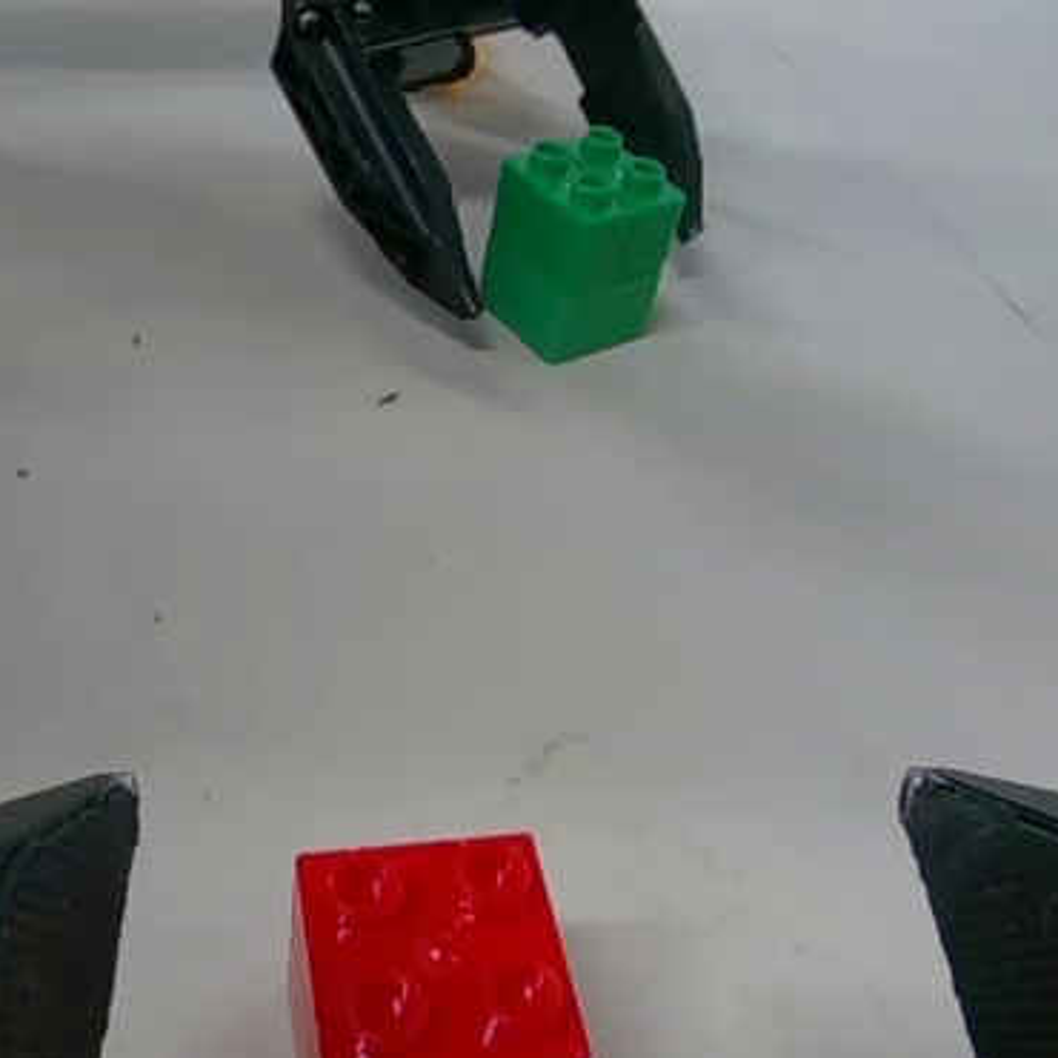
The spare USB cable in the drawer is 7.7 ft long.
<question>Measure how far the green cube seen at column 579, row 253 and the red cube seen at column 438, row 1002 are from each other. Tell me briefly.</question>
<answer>Approximately 188 millimeters.</answer>
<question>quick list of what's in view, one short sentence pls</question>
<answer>A red toy brick, a green toy brick, and black gripper fingers at the top and bottom edges, all over a pale surface.</answer>
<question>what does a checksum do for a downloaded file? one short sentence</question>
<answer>It lets you check that the file wasn't corrupted or changed.</answer>
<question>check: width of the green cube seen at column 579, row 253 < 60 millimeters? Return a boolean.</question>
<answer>True</answer>
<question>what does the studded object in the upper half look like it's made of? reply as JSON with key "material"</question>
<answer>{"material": "plastic"}</answer>
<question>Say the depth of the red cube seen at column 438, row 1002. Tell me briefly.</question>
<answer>127 millimeters, roughly.</answer>
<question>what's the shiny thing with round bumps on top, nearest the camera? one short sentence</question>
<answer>It's a red toy building brick.</answer>
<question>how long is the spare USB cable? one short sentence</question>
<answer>The spare USB cable is 7.7 ft long.</answer>
